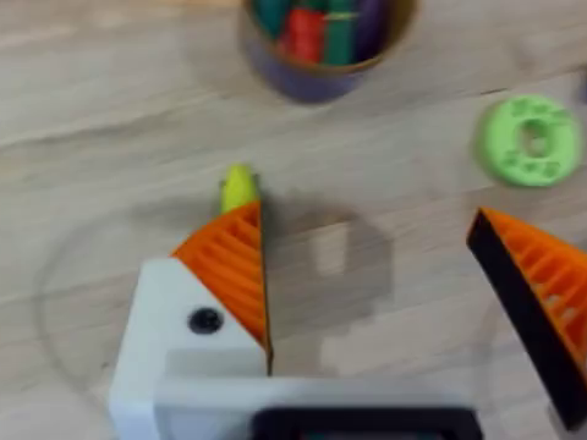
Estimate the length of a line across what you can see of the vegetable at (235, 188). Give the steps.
Actual size ≈ 3.5 cm
Edge pixels: (220, 188), (258, 188)
Size in the image = 258 − 220 = 38 px
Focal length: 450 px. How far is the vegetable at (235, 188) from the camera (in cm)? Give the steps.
Depth = focal length × actual size / size in the image = 450 × 3.5 / 38 = 41.4 cm
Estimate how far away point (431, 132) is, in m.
0.447
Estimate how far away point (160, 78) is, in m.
0.437
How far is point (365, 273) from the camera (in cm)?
41.9
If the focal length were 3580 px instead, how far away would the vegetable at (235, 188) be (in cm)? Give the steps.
Depth = focal length × actual size / size in the image = 3580 × 3.5 / 38 = 329.7 cm
